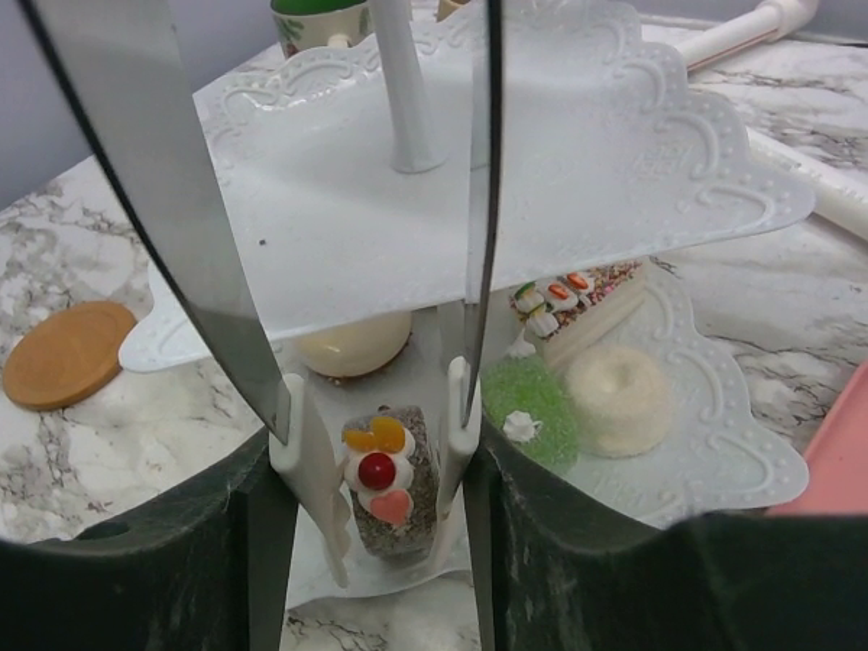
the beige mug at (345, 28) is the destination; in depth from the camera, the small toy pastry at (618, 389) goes farther
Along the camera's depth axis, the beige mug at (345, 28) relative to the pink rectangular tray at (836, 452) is farther.
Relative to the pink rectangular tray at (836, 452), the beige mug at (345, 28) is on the left in the image.
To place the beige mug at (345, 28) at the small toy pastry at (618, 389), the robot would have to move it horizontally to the right in the image.
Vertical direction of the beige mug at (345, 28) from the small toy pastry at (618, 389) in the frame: up
